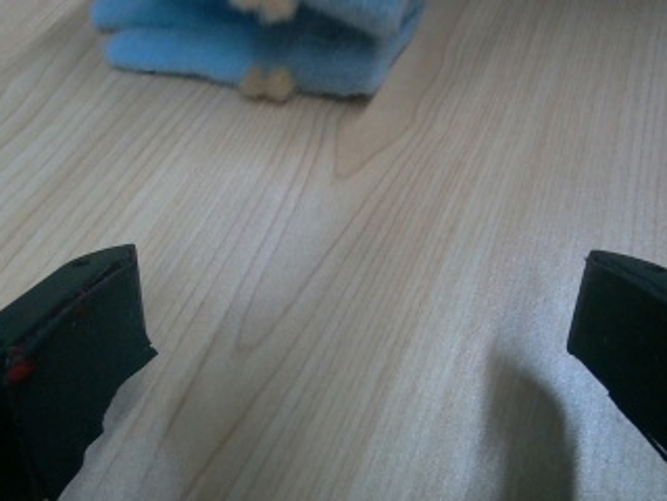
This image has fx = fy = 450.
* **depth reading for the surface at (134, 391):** 103 mm
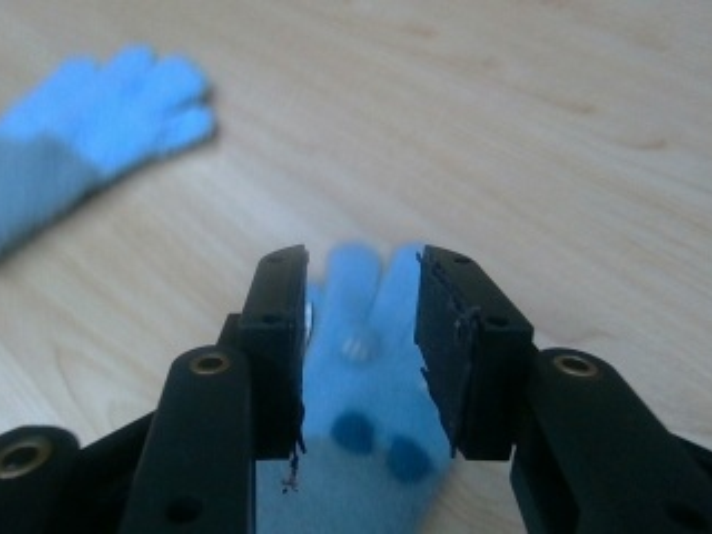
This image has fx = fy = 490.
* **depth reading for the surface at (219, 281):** 183 mm
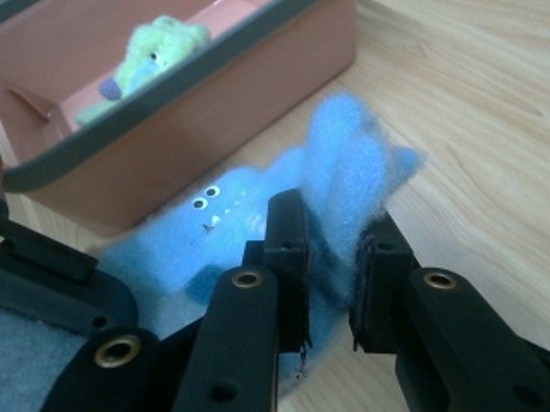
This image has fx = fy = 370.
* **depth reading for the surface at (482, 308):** 60 mm
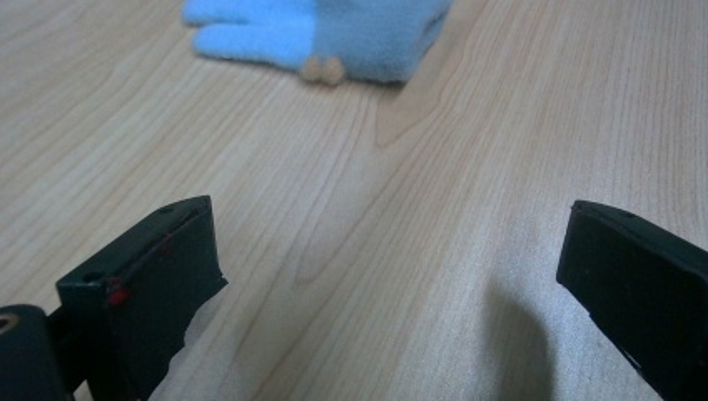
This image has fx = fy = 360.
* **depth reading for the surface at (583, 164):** 130 mm
